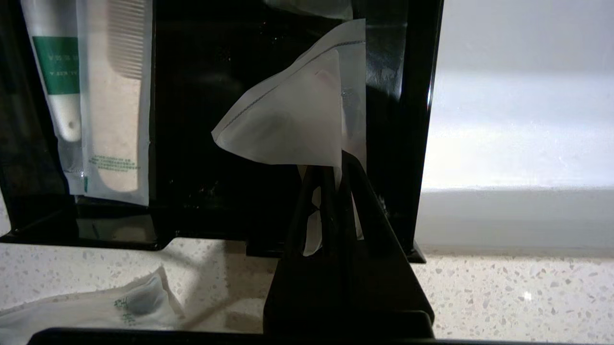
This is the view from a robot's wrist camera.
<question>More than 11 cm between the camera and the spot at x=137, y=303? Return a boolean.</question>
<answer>true</answer>
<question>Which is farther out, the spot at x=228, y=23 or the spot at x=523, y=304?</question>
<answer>the spot at x=523, y=304</answer>
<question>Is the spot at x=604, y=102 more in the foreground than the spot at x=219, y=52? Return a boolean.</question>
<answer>false</answer>
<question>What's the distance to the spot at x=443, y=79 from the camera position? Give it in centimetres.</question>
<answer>29.5 cm</answer>
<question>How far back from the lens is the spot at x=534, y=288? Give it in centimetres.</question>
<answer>19.6 cm</answer>
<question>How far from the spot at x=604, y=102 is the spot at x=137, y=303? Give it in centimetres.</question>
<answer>43.7 cm</answer>
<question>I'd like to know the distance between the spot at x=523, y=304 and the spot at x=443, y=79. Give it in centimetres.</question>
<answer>20.1 cm</answer>
